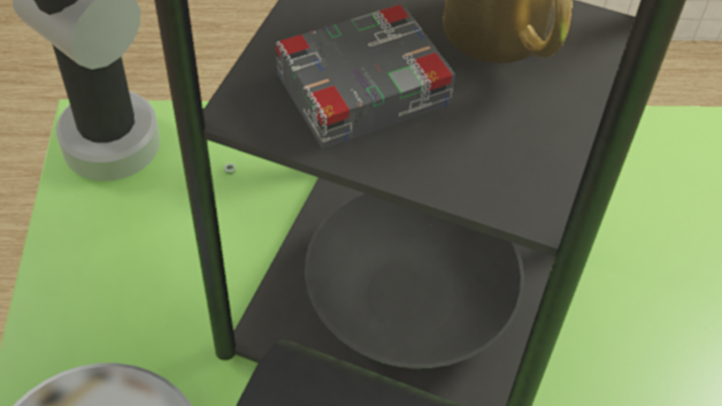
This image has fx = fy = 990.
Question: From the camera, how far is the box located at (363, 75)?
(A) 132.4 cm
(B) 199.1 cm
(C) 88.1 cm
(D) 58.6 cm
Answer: (D)

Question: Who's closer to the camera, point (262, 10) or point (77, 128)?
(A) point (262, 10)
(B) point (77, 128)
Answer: (B)

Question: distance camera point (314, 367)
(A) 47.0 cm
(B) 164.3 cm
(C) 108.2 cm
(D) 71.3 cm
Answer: (A)

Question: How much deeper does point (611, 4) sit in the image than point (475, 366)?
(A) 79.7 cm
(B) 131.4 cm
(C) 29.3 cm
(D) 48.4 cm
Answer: (B)

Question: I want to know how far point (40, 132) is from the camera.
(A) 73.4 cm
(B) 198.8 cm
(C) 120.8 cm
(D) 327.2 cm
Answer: (B)

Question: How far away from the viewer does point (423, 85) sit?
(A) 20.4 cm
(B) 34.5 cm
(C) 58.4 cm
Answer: (C)

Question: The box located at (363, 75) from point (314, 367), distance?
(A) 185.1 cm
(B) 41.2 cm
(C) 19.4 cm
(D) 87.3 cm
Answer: (C)

